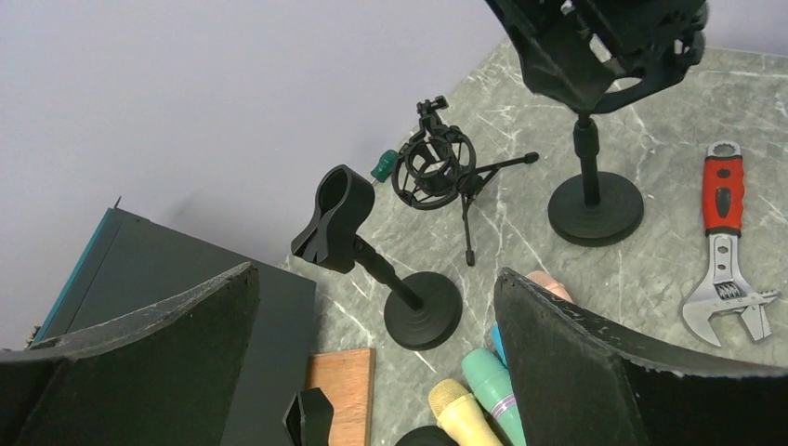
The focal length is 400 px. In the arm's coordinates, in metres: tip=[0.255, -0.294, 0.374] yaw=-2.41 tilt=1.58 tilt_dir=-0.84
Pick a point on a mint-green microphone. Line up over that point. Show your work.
Mint-green microphone: at (485, 372)
Spot straight below the gripper: below the picture
Offset right in the picture: about -0.034 m
Offset up in the picture: about 0.070 m
Picture right, in the arm's axes = (cos(yaw), sin(yaw)) = (cos(-2.41), sin(-2.41)) = (-0.744, -0.668)
Picture up, in the arm's axes = (-sin(yaw), cos(yaw)) = (0.668, -0.744)
Move = offset right * picture right + offset up * picture up = -0.034 * (-0.744, -0.668) + 0.070 * (0.668, -0.744) = (0.072, -0.029) m
Target = tip + move = (0.255, -0.294) + (0.072, -0.029) = (0.327, -0.323) m
Length of the move = sqrt(0.072^2 + (-0.029)^2) = 0.078 m
Lined up to begin with (within 0.02 m)? 0.078 >= 0.02, so no
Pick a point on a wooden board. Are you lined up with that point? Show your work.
Wooden board: at (340, 369)
Spot straight below the gripper: below the picture
Offset right in the picture: about -0.234 m
Offset up in the picture: about 0.112 m
Picture right, in the arm's axes = (cos(yaw), sin(yaw)) = (cos(-2.41), sin(-2.41)) = (-0.744, -0.668)
Picture up, in the arm's axes = (-sin(yaw), cos(yaw)) = (0.668, -0.744)
Move = offset right * picture right + offset up * picture up = -0.234 * (-0.744, -0.668) + 0.112 * (0.668, -0.744) = (0.249, 0.073) m
Target = tip + move = (0.255, -0.294) + (0.249, 0.073) = (0.504, -0.221) m
Length of the move = sqrt(0.249^2 + 0.073^2) = 0.259 m
Lined up (within 0.02 m)? 0.259 >= 0.02, so no
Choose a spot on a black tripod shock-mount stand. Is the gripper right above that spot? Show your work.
Black tripod shock-mount stand: at (436, 176)
Spot straight below the gripper: below the picture
Offset right in the picture: about -0.024 m
Offset up in the picture: about 0.220 m
Picture right, in the arm's axes = (cos(yaw), sin(yaw)) = (cos(-2.41), sin(-2.41)) = (-0.744, -0.668)
Picture up, in the arm's axes = (-sin(yaw), cos(yaw)) = (0.668, -0.744)
Move = offset right * picture right + offset up * picture up = -0.024 * (-0.744, -0.668) + 0.220 * (0.668, -0.744) = (0.165, -0.148) m
Target = tip + move = (0.255, -0.294) + (0.165, -0.148) = (0.420, -0.442) m
Length of the move = sqrt(0.165^2 + (-0.148)^2) = 0.222 m
Lined up (within 0.02 m)? 0.222 >= 0.02, so no
